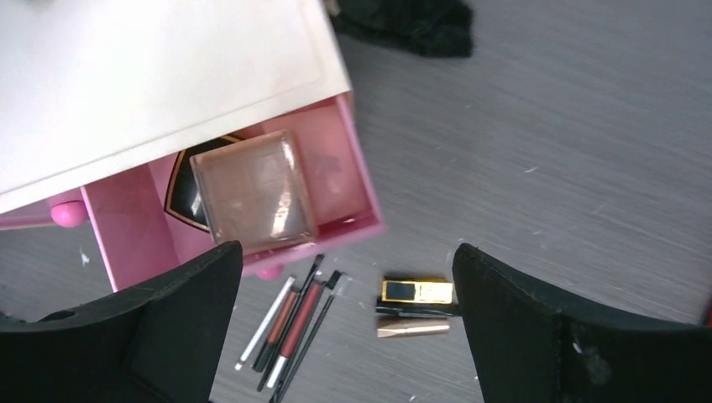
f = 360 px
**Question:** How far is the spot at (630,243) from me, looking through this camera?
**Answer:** The depth is 41.4 cm.

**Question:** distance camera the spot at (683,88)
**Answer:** It's roughly 41.8 cm from the lens.

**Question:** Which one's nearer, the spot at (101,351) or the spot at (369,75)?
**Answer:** The spot at (101,351) is closer.

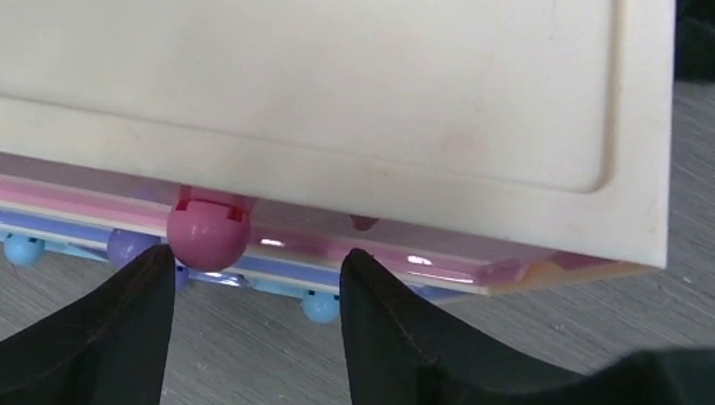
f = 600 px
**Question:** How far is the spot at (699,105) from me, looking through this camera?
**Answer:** The depth is 37.6 cm.

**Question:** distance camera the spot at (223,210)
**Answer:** It's roughly 12.7 cm from the lens.

